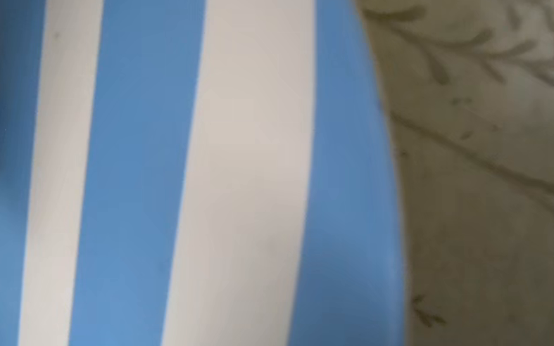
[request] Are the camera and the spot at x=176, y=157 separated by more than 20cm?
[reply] nope
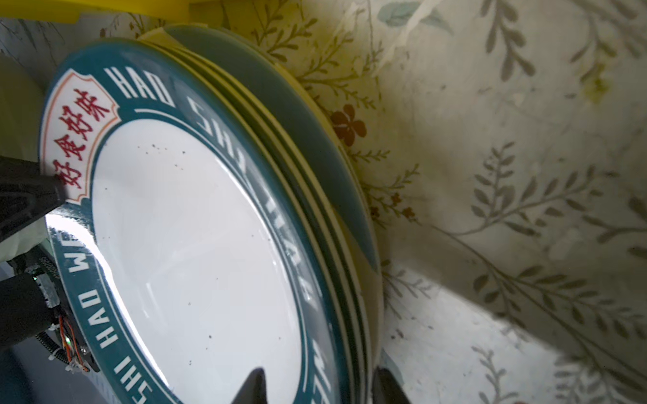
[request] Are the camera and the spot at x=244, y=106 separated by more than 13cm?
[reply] nope
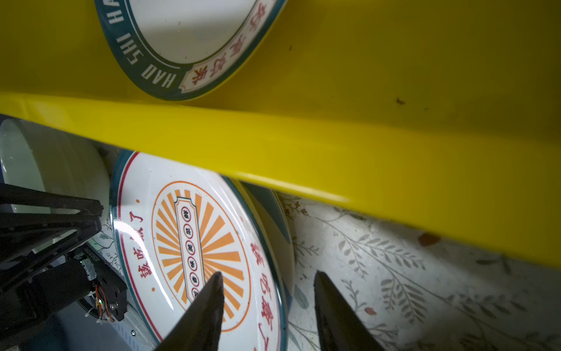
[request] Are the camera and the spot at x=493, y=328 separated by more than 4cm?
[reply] yep
